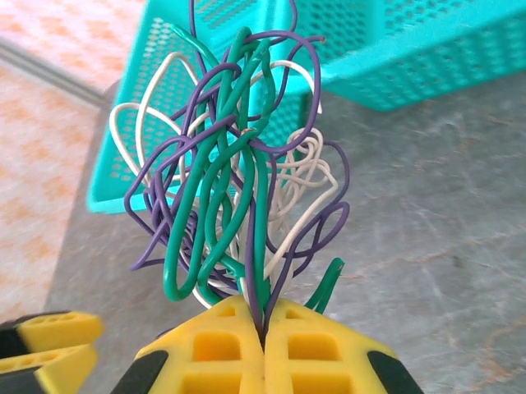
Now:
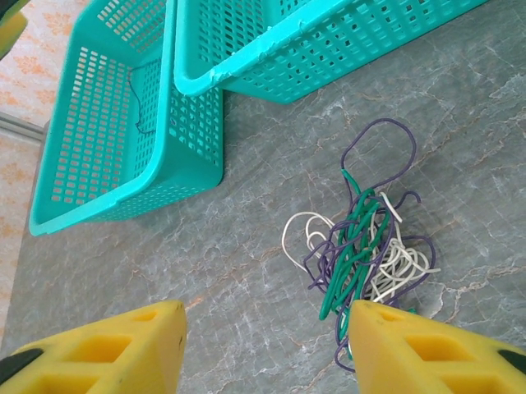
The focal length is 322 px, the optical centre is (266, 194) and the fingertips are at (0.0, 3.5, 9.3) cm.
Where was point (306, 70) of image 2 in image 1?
[425, 77]
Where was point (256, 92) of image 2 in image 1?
[354, 95]
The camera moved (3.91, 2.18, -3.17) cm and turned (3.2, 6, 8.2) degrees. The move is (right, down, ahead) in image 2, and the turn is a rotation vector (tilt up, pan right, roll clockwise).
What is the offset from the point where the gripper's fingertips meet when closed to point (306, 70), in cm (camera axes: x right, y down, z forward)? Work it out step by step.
In image 1: (425, 77)
Lens distortion: small
Corrected for the turn = (425, 77) rotated by (-3.2, -6, -8.2) degrees = (367, 84)
Disparity in x = 367 - 306 = 61 px
Pixels from centre = 367 - 266 = 101 px
Depth = (focal length * move right - pixels from centre * move ahead) / disparity = (322 * 3.91 - 101 * (-3.17)) / 61 = (1259.02 - (-320.17)) / 61 = 1579.19 / 61 = 25.9 cm
Right of the camera ≈ 3.3 cm
Down from the camera ≈ -10.1 cm
Offset = (right, down, depth) - fingertips = (3.3, -10.1, 25.9) - (0.0, 3.5, 9.3) = (3.3, -13.6, 16.6) cm
Would closing now pinch that exact spot? no
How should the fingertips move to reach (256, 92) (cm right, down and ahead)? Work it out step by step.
In image 1: (354, 95)
Lens distortion: small
Corrected for the turn = (354, 95) rotated by (-3.2, -6, -8.2) degrees = (305, 107)
Disparity in x = 305 - 256 = 49 px
Pixels from centre = 305 - 266 = 39 px
Depth = (focal length * move right - pixels from centre * move ahead) / disparity = (322 * 3.91 - 39 * (-3.17)) / 49 = (1259.02 - (-123.63)) / 49 = 1382.65 / 49 = 28.2 cm
Right of the camera = (x - centre x) * depth / focal length = (256 - 266) * 28.2 / 322 = -0.9 cm
Down from the camera = (y - centre y) * depth / focal length = (92 - 194) * 28.2 / 322 = -8.9 cm
Offset = (right, down, depth) - fingertips = (-0.9, -8.9, 28.2) - (0.0, 3.5, 9.3) = (-0.9, -12.4, 18.9) cm
Would closing now pinch that exact spot? no
